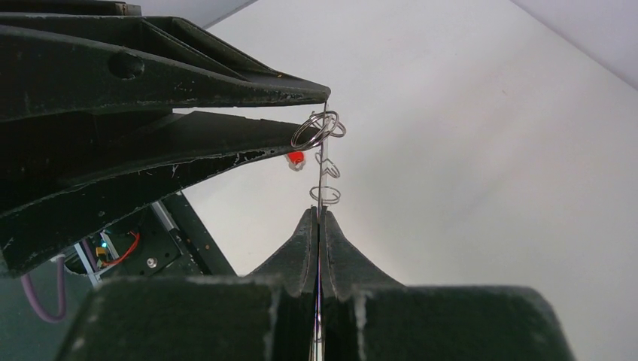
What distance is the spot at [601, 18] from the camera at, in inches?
21.1 inches.
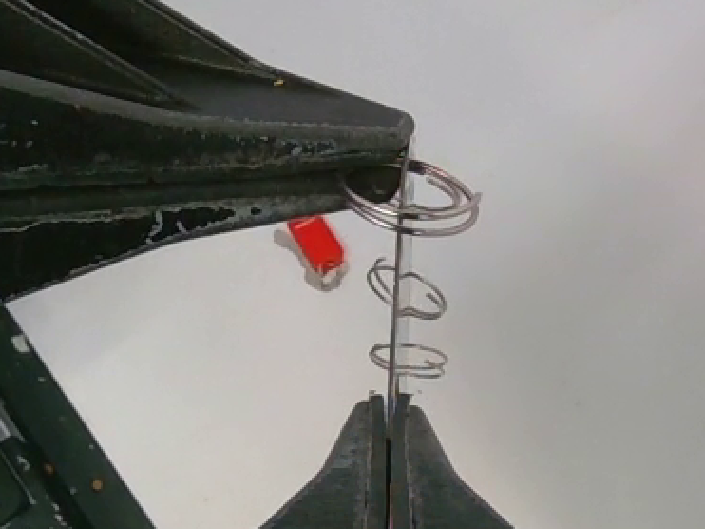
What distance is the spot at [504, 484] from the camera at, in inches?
17.7 inches.
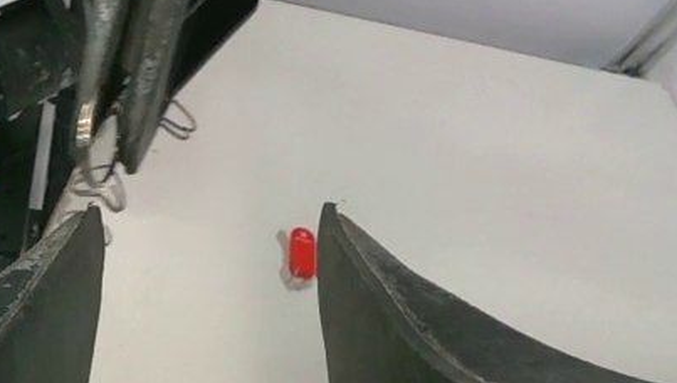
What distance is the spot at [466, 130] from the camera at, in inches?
30.7 inches.
